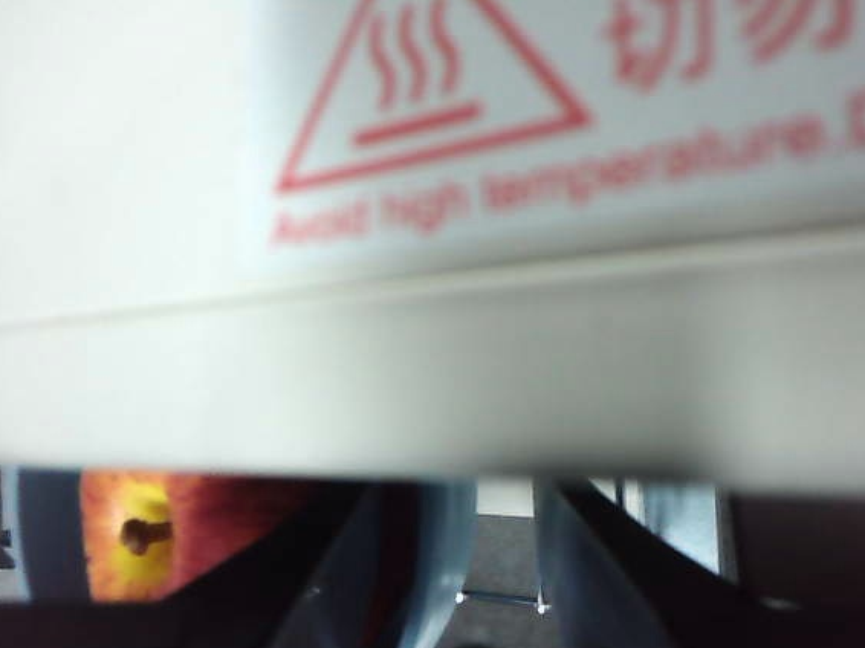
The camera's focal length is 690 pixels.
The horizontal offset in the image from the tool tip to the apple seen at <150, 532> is 0.069 m to the left.
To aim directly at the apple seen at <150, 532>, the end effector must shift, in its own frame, down.
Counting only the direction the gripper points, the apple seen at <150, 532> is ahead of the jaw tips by 0.010 m.
